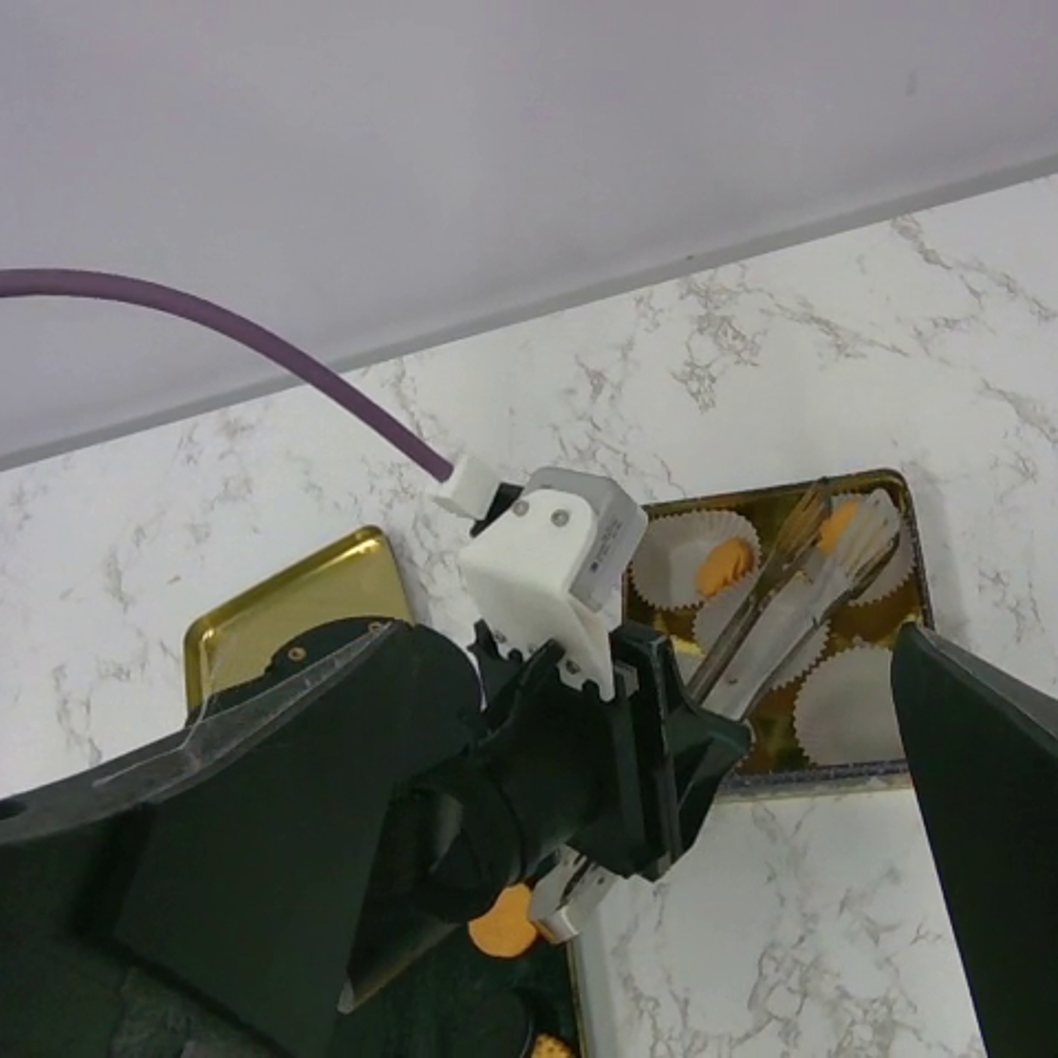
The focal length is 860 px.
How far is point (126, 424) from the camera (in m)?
0.809
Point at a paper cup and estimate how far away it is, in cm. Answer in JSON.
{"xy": [845, 710], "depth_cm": 45.9}
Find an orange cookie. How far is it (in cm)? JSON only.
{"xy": [728, 563], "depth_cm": 51.6}
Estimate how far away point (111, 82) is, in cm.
54.1
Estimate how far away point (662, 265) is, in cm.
71.3
